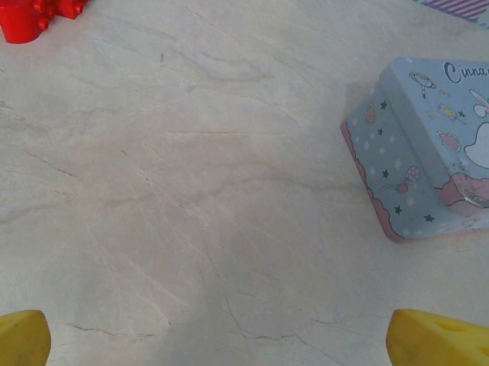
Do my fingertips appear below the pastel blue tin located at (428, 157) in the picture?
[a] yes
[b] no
[a]
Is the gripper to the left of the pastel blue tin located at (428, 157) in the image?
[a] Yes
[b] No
[a]
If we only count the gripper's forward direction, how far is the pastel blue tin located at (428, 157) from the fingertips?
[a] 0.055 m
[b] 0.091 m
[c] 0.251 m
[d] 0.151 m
[d]
